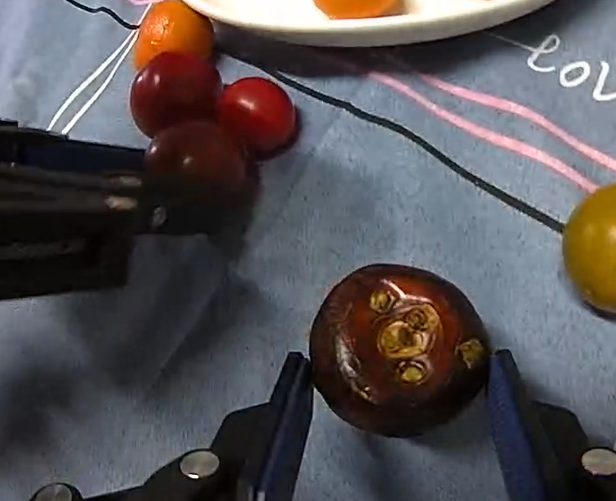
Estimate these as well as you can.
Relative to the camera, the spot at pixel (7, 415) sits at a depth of 0.188 meters.
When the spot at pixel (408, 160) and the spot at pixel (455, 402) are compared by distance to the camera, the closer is the spot at pixel (455, 402).
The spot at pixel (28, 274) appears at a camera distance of 0.093 meters.
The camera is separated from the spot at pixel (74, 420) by 0.179 meters.
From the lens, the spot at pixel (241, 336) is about 0.175 meters away.
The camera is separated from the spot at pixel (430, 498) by 0.134 meters.
